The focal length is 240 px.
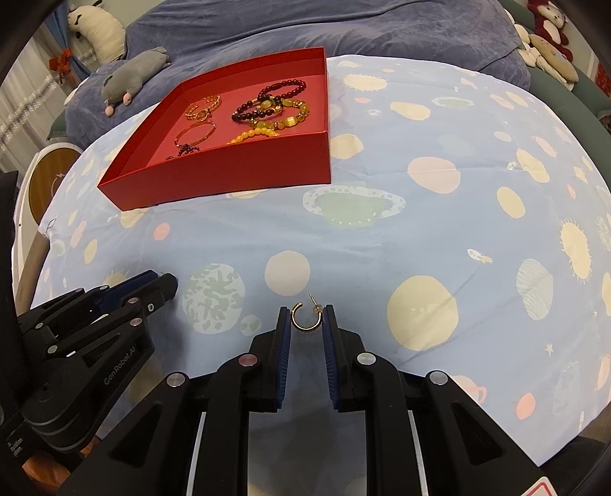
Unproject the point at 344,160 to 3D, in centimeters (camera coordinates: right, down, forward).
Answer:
(3.1, -8.1, 18.5)

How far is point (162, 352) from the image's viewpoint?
13.8 cm

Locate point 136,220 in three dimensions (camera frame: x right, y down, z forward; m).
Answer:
(-0.180, -0.038, 0.201)

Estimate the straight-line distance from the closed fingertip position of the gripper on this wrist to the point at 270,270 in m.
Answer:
0.04

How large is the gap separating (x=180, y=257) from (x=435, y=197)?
0.20 metres

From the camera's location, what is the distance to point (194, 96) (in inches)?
11.67

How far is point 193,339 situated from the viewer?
0.14 meters

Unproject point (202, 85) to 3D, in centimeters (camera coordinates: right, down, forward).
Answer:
(-16.8, -27.7, 28.1)

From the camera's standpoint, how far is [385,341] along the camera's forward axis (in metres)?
0.12

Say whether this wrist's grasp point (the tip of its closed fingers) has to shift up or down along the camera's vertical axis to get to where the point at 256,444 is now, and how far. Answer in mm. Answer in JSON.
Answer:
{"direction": "down", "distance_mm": 74}

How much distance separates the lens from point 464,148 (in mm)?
176

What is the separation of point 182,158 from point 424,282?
0.19 meters

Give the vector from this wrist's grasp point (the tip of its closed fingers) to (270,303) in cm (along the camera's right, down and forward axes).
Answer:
(-2.4, -0.7, 1.4)

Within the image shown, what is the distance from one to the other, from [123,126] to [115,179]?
41.8cm

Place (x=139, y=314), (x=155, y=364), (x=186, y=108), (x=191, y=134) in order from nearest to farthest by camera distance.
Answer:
(x=139, y=314)
(x=155, y=364)
(x=191, y=134)
(x=186, y=108)

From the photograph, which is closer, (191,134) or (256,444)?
(256,444)

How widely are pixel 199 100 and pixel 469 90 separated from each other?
0.44 m

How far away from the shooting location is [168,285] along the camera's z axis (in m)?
0.15

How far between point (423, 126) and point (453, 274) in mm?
160

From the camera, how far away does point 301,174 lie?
0.17m

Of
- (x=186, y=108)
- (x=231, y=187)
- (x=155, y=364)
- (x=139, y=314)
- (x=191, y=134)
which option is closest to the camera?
(x=139, y=314)

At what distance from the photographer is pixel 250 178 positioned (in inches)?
6.76

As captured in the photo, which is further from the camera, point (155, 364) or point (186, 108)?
point (186, 108)

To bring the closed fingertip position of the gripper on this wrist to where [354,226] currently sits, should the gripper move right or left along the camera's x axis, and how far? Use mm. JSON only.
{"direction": "right", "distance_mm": 31}

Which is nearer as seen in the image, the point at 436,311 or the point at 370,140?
the point at 436,311

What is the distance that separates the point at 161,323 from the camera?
148 millimetres

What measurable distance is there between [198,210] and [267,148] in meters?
0.09
